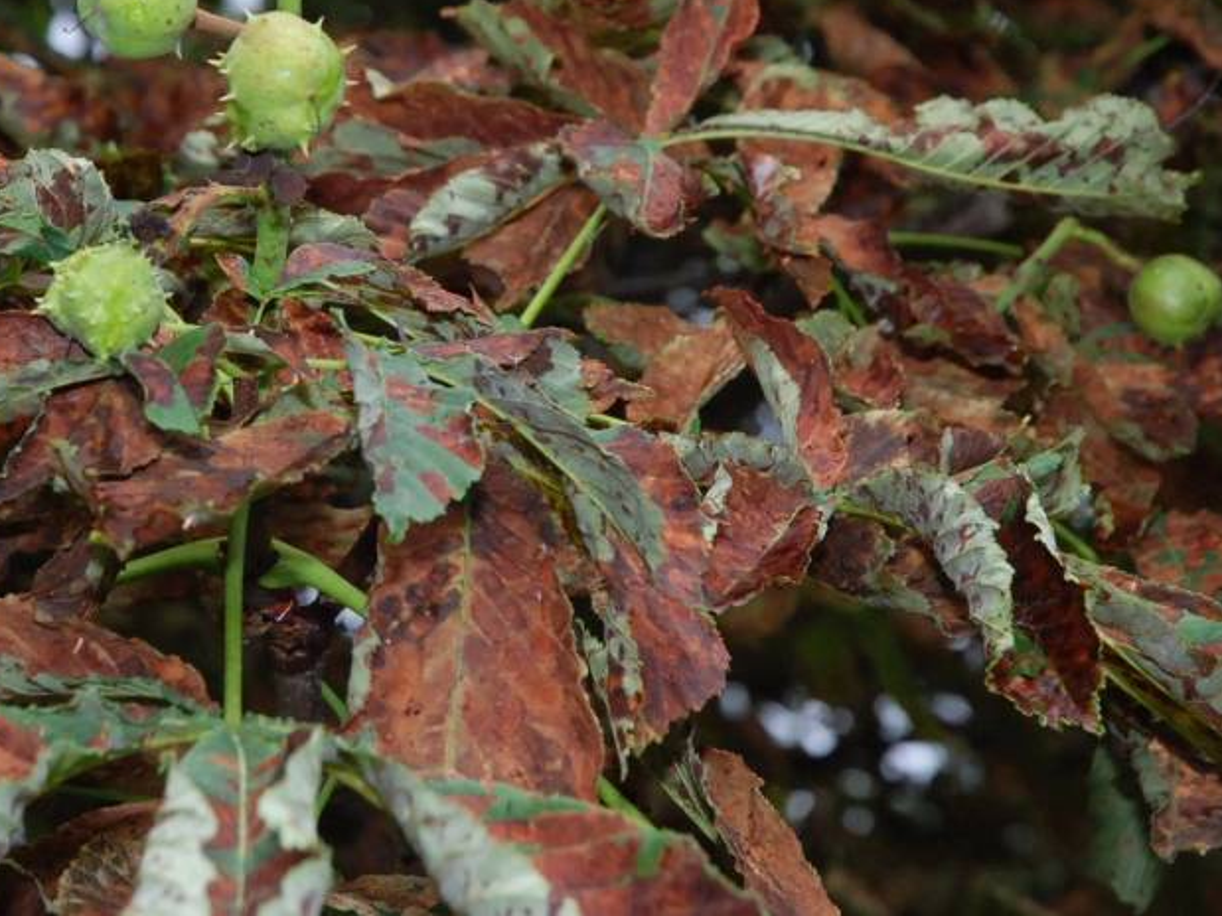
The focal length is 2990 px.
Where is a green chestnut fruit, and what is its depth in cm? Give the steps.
Position in the image: (281, 81)
Endpoints: (271, 149), (291, 14)
Size in pixels = sqrt((291 - 271)^2 + (149 - 14)^2) = 136 px
Actual size: about 3.5 cm
Distance = focal length * actual size / size in pixels = 2990 * 3.5 / 136 = 76.9 cm
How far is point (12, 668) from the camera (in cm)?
76.1
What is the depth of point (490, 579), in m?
0.783
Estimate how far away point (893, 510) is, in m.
0.827
